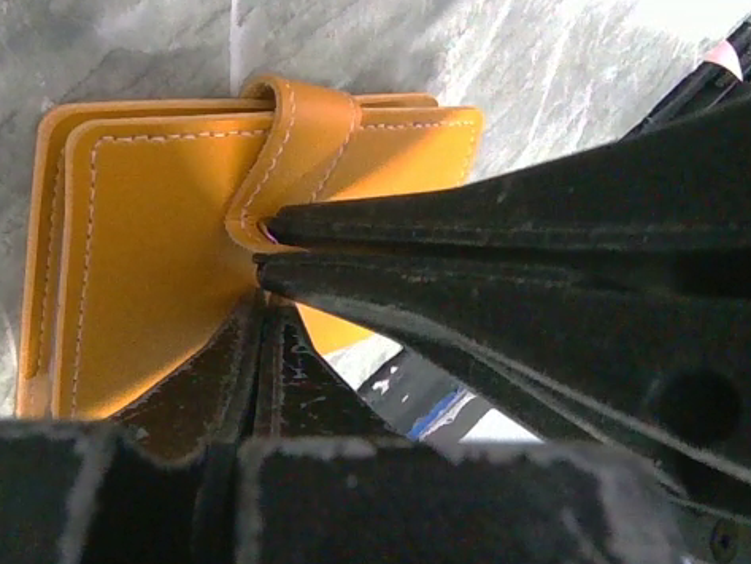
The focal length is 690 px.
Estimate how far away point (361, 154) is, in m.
0.14
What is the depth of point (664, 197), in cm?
8.2
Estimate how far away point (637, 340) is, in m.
0.08
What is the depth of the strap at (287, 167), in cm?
12.8
